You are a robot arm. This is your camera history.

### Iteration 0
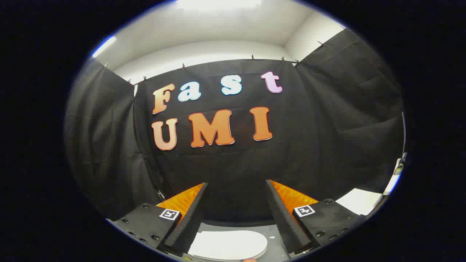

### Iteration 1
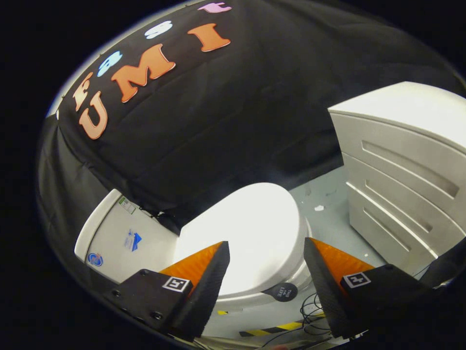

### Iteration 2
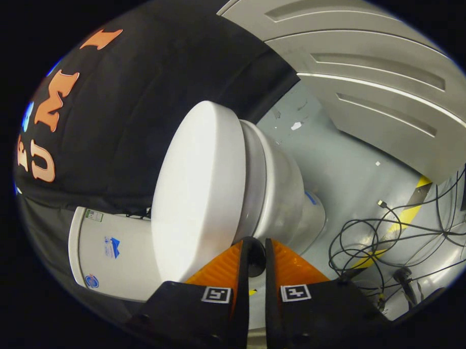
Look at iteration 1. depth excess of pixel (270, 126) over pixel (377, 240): 0.588 m.
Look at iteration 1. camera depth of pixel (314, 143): 0.979 m.
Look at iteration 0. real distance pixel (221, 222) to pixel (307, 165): 1.207 m.
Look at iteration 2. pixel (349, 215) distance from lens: 0.428 m.
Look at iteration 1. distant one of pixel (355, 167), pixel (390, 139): Pixel (355, 167).
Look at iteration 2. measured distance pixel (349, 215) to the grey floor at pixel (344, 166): 0.206 m.
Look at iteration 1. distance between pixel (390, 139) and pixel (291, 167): 0.949 m.
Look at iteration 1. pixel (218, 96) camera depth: 0.797 m.
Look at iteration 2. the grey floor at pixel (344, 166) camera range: 0.504 m.
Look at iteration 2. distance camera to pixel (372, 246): 0.310 m.
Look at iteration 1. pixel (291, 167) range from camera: 1.088 m.
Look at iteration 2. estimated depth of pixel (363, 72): 0.148 m.
